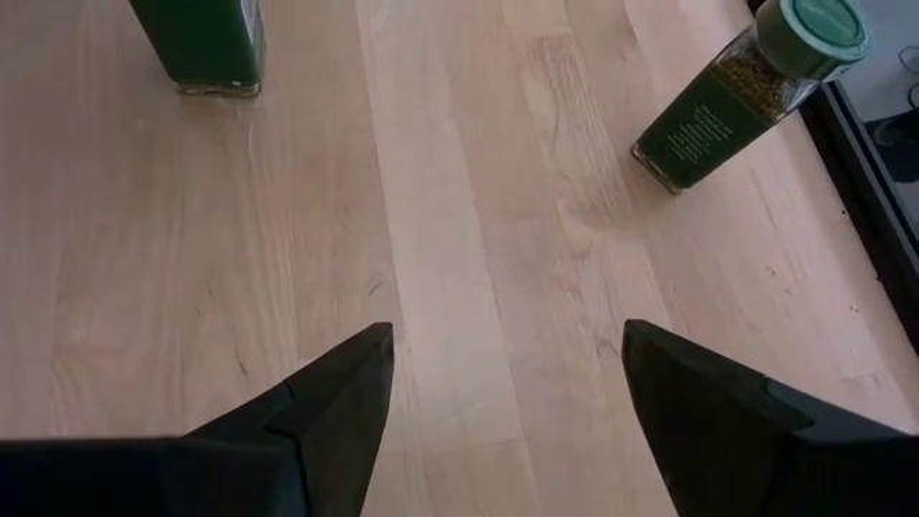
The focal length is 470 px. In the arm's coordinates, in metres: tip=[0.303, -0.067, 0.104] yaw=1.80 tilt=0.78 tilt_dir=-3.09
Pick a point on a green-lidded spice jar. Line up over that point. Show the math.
Green-lidded spice jar: pixel (806, 38)
Going straight down, the gripper lands at: (441, 397)
Error right in the picture ≈ 0.127 m
Error up in the picture ≈ 0.127 m
Picture right, in the arm's axes = (cos(yaw), sin(yaw)) = (cos(1.80), sin(1.80)) = (-0.227, 0.974)
Picture up, in the arm's axes = (-sin(yaw), cos(yaw)) = (-0.974, -0.227)
Move = error right × picture right + error up × picture up = 0.127 × (-0.227, 0.974) + 0.127 × (-0.974, -0.227) = (-0.153, 0.095) m
Target = tip + move = (0.303, -0.067) + (-0.153, 0.095) = (0.150, 0.028) m
Length of the move = √((-0.153)² + 0.095²) = 0.180 m
Already lined up (within 0.02 m)? 0.180 ≥ 0.02, so no
